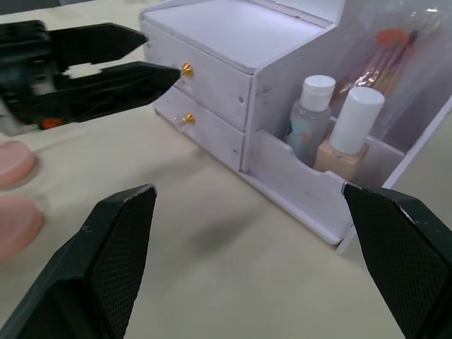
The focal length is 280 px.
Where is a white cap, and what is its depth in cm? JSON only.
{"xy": [364, 102], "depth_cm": 18.7}
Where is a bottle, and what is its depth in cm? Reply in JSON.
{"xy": [311, 111], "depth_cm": 22.1}
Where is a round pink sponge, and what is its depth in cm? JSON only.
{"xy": [21, 219], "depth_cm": 23.6}
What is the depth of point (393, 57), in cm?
26.1
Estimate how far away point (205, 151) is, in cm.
32.1
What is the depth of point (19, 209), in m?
0.242
